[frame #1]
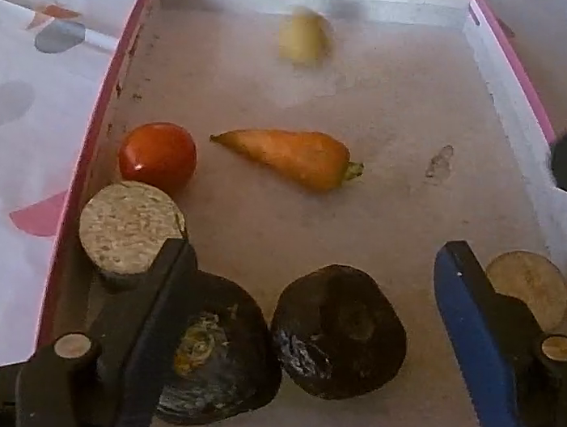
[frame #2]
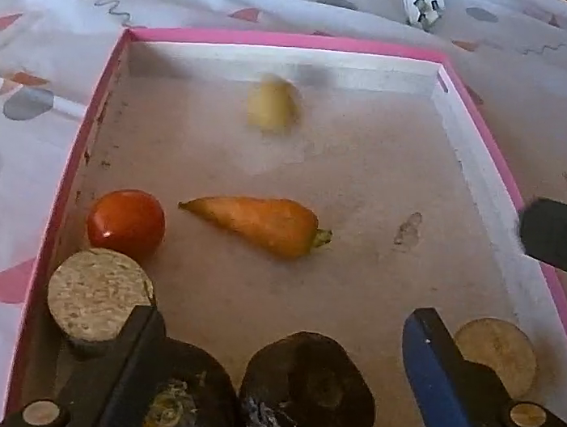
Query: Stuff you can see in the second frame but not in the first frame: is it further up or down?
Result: up
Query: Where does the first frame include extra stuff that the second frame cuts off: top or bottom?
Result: bottom
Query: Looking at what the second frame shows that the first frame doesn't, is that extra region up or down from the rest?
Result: up
